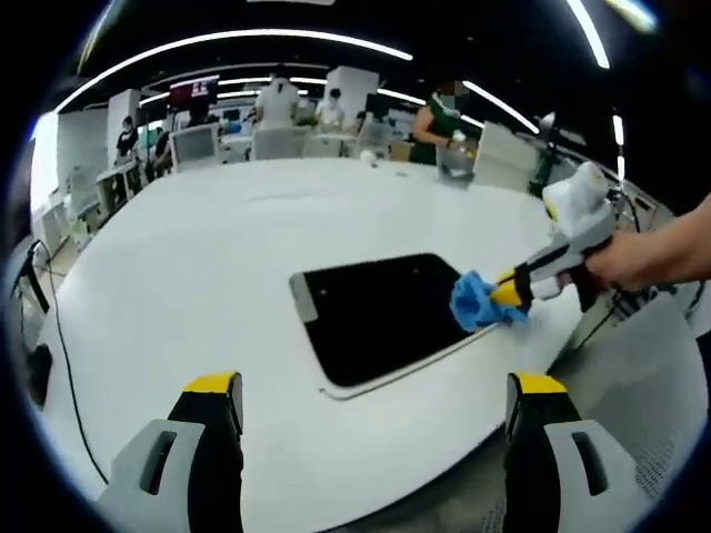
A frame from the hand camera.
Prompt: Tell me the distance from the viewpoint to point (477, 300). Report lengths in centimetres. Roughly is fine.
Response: 27 centimetres

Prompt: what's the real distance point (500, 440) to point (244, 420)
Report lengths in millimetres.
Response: 208 millimetres

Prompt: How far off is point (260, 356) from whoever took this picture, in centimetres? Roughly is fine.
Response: 19 centimetres

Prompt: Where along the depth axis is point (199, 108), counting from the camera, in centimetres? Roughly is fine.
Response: 164 centimetres

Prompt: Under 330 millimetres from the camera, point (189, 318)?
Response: yes

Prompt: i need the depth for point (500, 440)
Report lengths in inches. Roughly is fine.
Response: 5 inches

